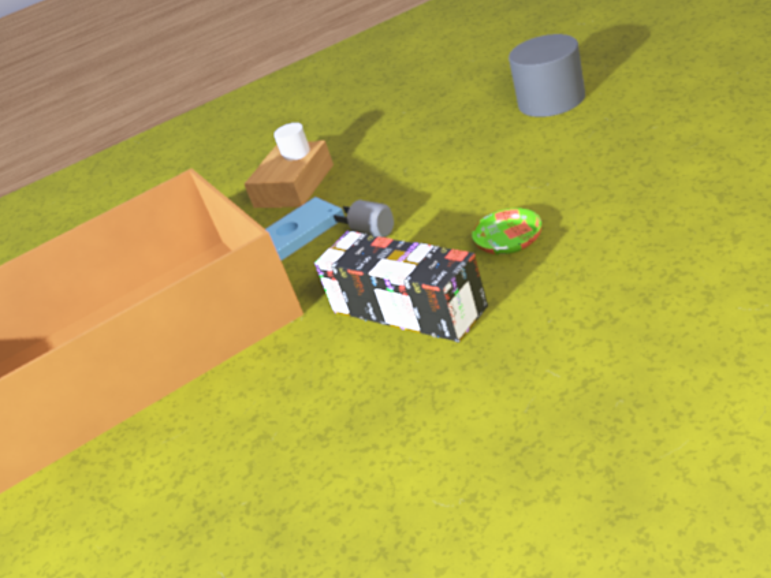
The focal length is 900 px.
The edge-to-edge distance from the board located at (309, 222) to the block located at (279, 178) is 0.014 m.
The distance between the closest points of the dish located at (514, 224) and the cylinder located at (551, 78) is 0.161 m.
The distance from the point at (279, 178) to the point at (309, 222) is 0.064 m.
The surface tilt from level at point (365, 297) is 90 deg.
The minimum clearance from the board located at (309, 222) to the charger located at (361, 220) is 0.011 m.
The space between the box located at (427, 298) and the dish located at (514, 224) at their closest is 0.047 m.
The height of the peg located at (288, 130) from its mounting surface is 0.023 m.
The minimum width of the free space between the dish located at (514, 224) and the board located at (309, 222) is 0.130 m.
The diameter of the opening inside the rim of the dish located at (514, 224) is 0.047 m.
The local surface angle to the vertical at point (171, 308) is 0 deg.
